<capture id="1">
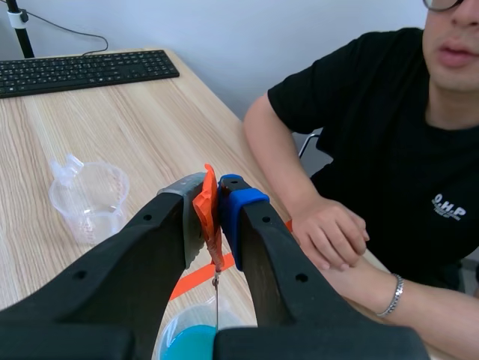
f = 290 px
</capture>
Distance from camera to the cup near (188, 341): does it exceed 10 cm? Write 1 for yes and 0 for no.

1

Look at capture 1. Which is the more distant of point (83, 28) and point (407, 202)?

point (83, 28)

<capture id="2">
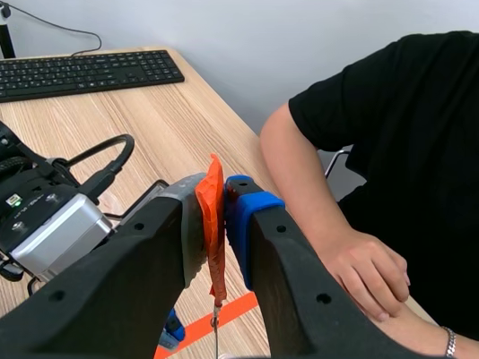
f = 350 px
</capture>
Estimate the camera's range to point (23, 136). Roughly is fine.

around 57 cm

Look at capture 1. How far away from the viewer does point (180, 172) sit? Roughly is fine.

around 54 cm

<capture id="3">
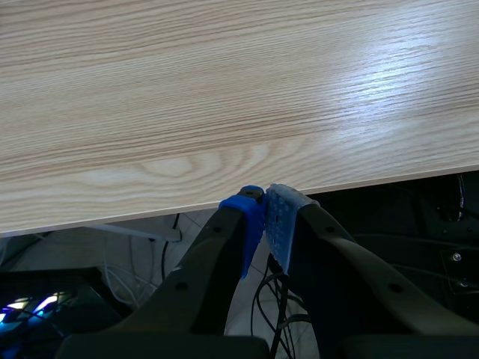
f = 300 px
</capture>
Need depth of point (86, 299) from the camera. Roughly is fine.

around 81 cm

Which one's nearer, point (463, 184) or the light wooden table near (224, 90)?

the light wooden table near (224, 90)

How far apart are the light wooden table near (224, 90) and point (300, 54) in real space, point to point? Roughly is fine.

around 6 cm

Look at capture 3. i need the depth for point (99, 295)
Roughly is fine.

around 81 cm

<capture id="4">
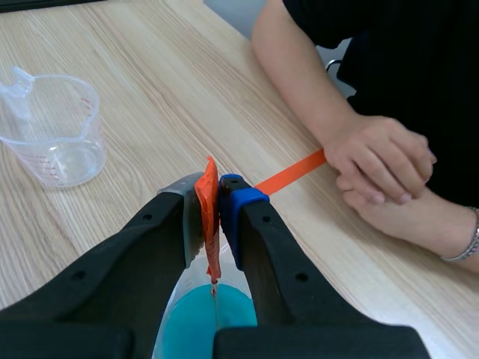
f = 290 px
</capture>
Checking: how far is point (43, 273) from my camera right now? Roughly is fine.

around 26 cm

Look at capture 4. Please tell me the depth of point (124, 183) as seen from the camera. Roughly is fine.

around 33 cm

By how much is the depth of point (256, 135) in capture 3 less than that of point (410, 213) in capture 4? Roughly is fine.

10 cm

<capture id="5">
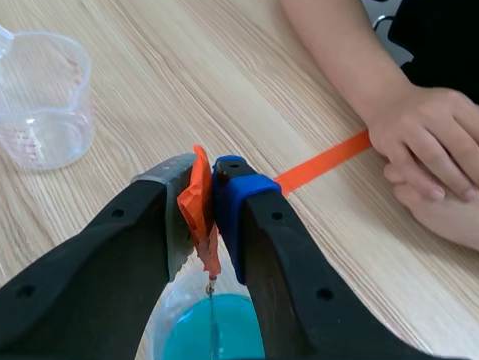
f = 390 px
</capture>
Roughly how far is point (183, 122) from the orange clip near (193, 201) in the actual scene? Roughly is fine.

around 30 cm

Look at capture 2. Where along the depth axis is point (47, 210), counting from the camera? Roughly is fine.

around 22 cm

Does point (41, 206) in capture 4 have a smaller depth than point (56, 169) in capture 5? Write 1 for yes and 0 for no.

1

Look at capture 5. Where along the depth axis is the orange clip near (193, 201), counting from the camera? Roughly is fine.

around 11 cm

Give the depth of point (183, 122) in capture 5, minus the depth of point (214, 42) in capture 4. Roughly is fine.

-13 cm

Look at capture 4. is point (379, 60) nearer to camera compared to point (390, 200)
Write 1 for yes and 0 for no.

0

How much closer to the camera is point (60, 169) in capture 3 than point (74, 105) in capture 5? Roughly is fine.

7 cm

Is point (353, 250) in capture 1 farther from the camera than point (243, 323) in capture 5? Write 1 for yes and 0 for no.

1

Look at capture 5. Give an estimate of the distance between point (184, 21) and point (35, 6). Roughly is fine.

around 18 cm

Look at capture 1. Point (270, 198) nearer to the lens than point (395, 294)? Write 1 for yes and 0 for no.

0

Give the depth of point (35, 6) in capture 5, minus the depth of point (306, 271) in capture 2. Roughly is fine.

40 cm

